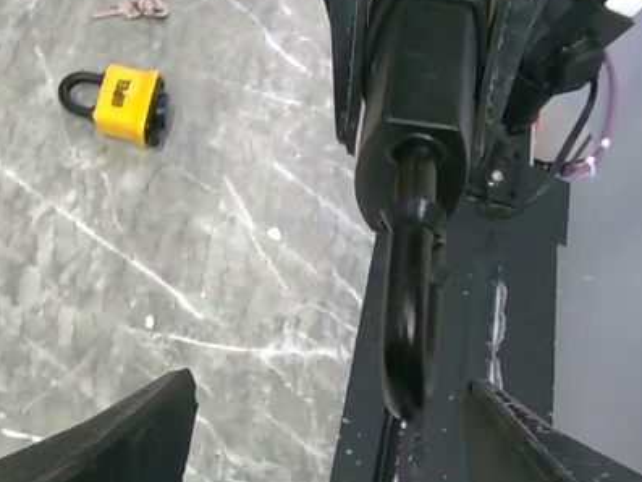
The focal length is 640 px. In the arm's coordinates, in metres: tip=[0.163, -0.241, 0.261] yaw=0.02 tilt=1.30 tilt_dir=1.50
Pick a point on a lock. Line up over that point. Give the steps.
Lock: pixel (131, 109)
Where the gripper would land: (328, 391)
Gap right in the image ≈ -0.080 m
Gap up in the image ≈ 0.242 m
Image right, in the arm's axes = (cos(yaw), sin(yaw)) = (cos(0.02), sin(0.02)) = (1.000, 0.020)
Image up, in the arm's axes = (-sin(yaw), cos(yaw)) = (-0.020, 1.000)
Move = gap right * image right + gap up * image up = -0.080 * (1.000, 0.020) + 0.242 * (-0.020, 1.000) = (-0.085, 0.240) m
New position = tip + move = (0.163, -0.241) + (-0.085, 0.240) = (0.078, -0.001) m
Distance to move = sqrt((-0.085)^2 + 0.240^2) = 0.255 m
Lined up before the move (within 0.02 m)? 0.255 >= 0.02, so no
